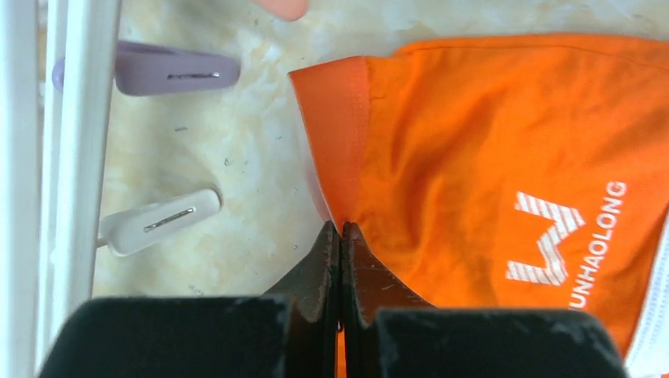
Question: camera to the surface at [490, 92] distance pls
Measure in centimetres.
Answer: 15.2 centimetres

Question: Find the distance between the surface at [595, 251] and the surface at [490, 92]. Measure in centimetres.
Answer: 7.8 centimetres

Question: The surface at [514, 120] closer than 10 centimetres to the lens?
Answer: no

